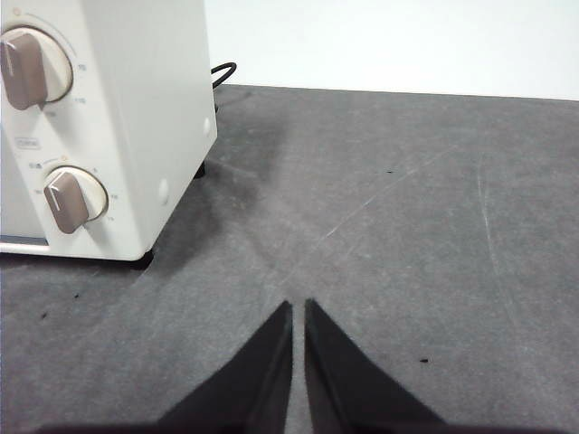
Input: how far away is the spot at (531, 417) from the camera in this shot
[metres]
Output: 0.216
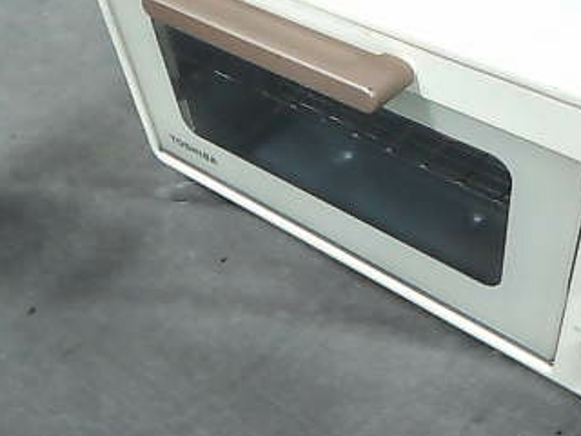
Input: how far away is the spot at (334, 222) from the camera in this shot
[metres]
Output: 0.476
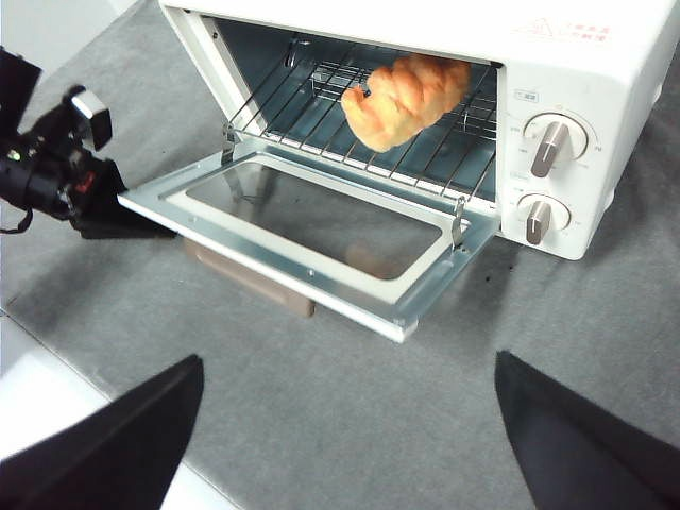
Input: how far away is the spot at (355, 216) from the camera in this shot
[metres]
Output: 0.488
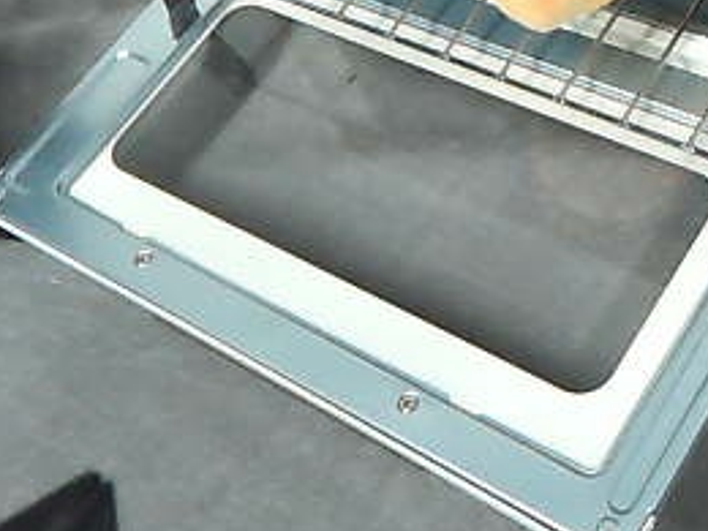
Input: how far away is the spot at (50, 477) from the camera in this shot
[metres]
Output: 0.471
